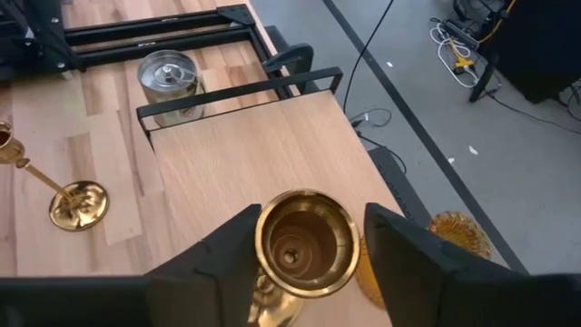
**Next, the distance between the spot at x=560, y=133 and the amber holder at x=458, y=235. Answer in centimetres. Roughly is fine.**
224cm

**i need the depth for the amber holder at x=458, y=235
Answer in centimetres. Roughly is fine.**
18cm

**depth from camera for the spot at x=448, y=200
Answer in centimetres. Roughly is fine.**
145cm

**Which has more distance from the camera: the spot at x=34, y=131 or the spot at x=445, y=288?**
the spot at x=34, y=131

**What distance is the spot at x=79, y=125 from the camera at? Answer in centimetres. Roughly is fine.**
43cm

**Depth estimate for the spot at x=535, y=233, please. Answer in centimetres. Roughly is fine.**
142cm

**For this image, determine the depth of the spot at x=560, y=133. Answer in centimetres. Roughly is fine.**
177cm

